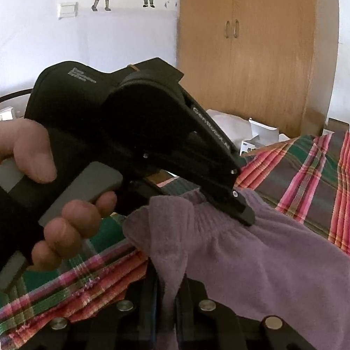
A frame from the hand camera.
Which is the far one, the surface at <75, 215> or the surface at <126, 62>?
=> surface at <126, 62>
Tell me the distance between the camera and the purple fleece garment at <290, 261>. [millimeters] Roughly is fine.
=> 143
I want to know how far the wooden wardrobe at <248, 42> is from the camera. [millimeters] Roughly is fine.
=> 814
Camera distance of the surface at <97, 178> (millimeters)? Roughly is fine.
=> 103
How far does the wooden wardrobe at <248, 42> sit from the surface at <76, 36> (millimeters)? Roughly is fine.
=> 799
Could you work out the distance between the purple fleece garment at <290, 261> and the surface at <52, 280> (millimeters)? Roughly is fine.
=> 197
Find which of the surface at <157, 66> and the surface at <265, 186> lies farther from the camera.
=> surface at <265, 186>
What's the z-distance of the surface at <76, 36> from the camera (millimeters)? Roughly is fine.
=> 809
